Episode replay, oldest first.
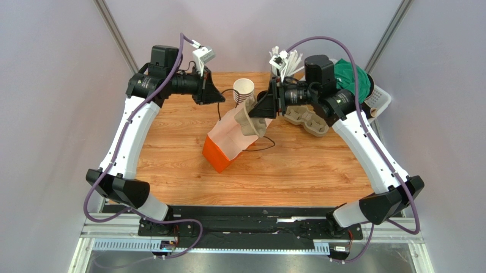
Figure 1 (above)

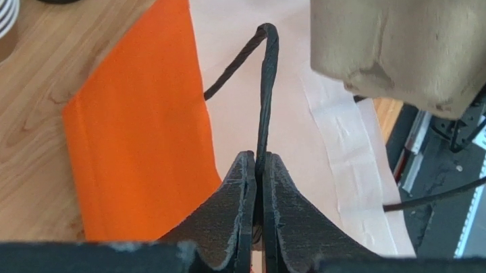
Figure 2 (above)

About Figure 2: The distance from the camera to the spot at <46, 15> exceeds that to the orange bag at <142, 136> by one hundred eighty-six millimetres.
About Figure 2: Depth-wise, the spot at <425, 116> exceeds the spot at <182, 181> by three hundred fifty-seven millimetres.
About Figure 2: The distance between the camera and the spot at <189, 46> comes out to two hundred thirty-six millimetres.
